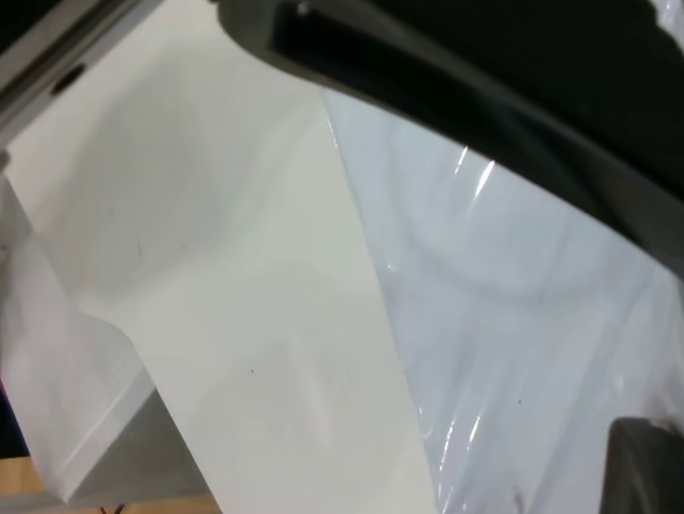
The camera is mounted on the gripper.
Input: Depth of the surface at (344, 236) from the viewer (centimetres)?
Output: 37.0 centimeters
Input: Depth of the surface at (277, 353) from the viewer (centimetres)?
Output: 38.7 centimeters
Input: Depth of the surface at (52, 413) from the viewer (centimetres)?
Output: 103.1 centimeters
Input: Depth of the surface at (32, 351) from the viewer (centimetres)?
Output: 107.9 centimeters
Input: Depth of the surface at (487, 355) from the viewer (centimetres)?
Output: 31.7 centimeters
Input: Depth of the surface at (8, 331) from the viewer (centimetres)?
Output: 112.1 centimeters
